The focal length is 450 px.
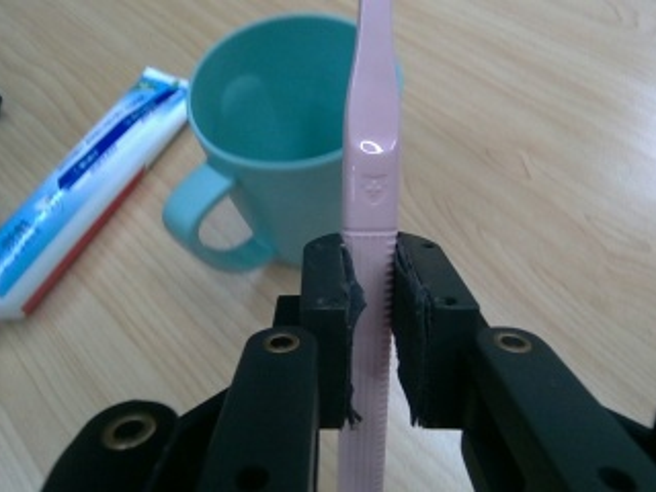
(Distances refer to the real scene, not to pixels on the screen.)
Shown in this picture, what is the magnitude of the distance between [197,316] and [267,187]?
0.351 ft

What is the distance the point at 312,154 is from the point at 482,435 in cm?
20.5

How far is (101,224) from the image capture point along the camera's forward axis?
0.267m

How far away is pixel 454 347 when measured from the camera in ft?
0.244

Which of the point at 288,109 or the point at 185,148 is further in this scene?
the point at 185,148

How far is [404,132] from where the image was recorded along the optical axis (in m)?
0.292

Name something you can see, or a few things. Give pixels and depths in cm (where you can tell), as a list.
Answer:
- teal mug [292,154]
- pink toothbrush [372,193]: 8.7 cm

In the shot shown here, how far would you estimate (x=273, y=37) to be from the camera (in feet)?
0.659

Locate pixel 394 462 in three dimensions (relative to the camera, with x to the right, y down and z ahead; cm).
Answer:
(3.0, 9.8, 20.1)

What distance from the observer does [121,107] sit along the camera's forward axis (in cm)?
28.9

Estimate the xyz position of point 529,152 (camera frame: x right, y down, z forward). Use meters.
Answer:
(0.126, -0.058, 0.277)

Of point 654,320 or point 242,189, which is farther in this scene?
point 654,320

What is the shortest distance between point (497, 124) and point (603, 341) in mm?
148

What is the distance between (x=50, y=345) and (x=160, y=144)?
13.4cm

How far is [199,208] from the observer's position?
0.163m

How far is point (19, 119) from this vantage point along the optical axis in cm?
32.2

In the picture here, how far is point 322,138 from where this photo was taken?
0.246 m

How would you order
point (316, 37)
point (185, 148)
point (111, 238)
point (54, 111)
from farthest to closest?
point (54, 111)
point (185, 148)
point (111, 238)
point (316, 37)
